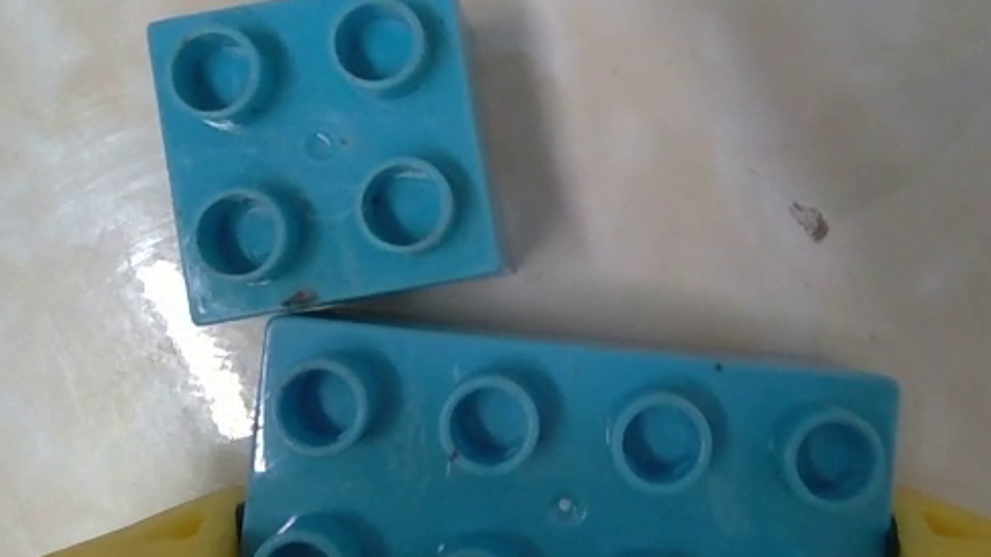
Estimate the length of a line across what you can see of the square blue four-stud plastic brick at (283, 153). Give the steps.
Real size: about 3.1 cm
Edge pixels: (169, 172), (474, 122)
Size in the image = sqrt((474 - 169)^2 + (172 - 122)^2) = 309 px
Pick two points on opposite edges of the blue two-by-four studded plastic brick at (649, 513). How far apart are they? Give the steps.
Real size: about 6.1 cm
Edge pixels: (253, 474), (886, 537)
Size in the image = sqrt((886 - 253)^2 + (537 - 474)^2) = 636 px
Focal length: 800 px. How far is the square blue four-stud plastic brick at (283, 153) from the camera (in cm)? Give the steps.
Depth = focal length * real size / size in the image = 800 * 3.1 / 309 = 8.0 cm
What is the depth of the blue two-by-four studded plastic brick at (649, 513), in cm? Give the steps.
Depth = focal length * real size / size in the image = 800 * 6.1 / 636 = 7.7 cm
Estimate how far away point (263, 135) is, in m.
0.080
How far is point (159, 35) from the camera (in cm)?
8.1
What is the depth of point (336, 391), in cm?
7.8
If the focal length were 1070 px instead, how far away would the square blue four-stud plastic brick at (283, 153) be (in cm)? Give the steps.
Depth = focal length * real size / size in the image = 1070 * 3.1 / 309 = 10.7 cm
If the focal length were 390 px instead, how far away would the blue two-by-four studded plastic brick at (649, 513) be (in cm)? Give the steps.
Depth = focal length * real size / size in the image = 390 * 6.1 / 636 = 3.7 cm
